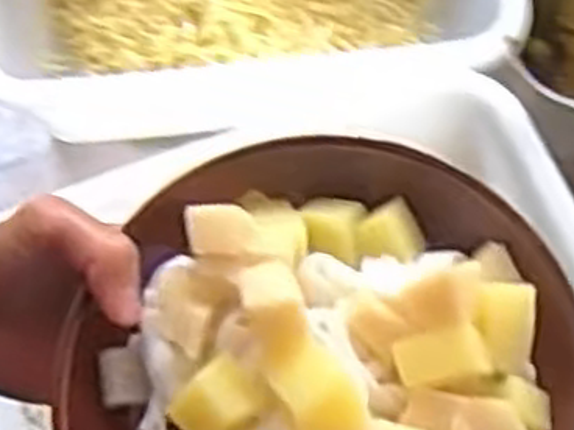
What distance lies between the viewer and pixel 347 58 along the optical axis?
64.5cm

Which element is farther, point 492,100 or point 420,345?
point 492,100

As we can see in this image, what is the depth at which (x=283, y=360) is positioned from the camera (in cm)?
38.4

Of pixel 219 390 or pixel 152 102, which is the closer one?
pixel 219 390

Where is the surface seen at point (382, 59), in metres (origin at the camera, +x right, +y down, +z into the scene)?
(0.057, -0.092, 0.645)

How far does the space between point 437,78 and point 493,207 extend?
0.228 meters

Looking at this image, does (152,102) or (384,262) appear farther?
(152,102)

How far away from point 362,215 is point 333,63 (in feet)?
0.750

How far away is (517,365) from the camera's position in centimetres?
39.8

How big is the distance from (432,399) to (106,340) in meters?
0.121

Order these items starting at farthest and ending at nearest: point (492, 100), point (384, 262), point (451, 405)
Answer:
point (492, 100), point (384, 262), point (451, 405)

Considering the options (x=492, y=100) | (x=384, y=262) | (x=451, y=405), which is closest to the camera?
(x=451, y=405)

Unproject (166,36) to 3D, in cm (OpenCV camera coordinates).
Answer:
(-8.3, -12.2, 74.6)

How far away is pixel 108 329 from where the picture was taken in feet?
1.349

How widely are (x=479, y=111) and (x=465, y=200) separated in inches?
8.41

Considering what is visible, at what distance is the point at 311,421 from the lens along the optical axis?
14.77 inches

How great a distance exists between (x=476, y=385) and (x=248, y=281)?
89 mm

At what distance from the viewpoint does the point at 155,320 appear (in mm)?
413

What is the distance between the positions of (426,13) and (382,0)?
34 millimetres

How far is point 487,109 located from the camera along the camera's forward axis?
627mm

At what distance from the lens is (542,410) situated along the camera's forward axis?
1.293 feet

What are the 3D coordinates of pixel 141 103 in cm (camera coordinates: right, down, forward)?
(-8.4, -6.5, 63.8)

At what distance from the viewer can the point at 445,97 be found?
631mm
